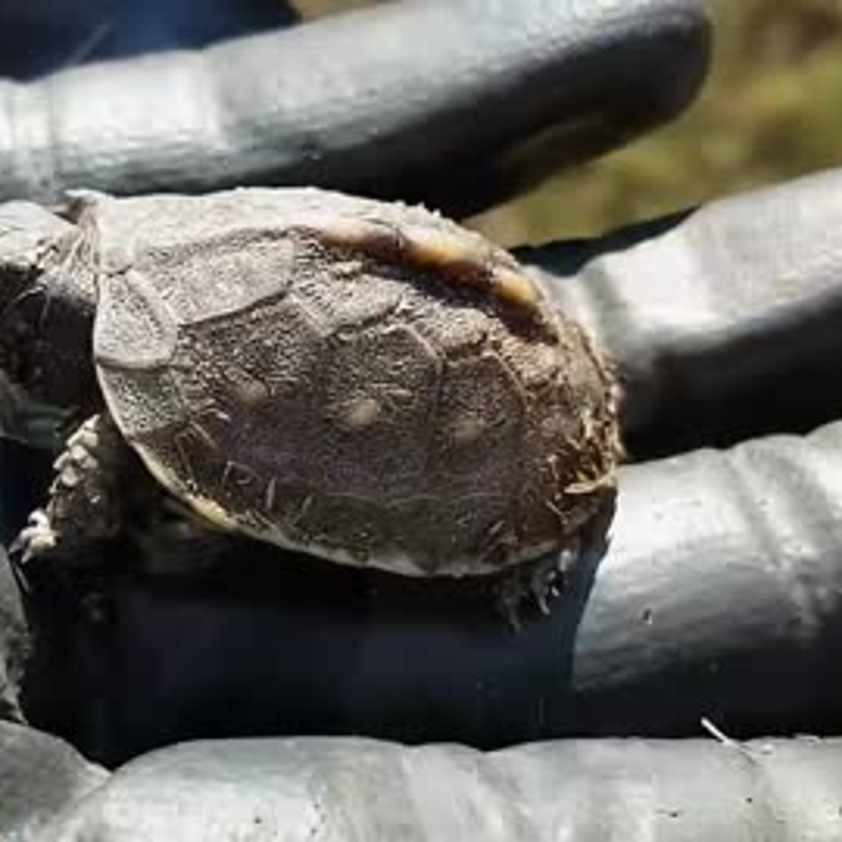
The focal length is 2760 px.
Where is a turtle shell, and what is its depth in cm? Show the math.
Location: (347, 378)
Edges: (85, 235), (609, 484)
Size in the image = √((609 - 85)² + (484 - 235)²) = 580 px
Real size ≈ 4.1 cm
Distance from the camera = focal length · real size / size in the image = 2760 · 4.1 / 580 = 19.5 cm
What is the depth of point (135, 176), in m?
0.22
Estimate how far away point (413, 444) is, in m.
0.20
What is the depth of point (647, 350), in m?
0.21
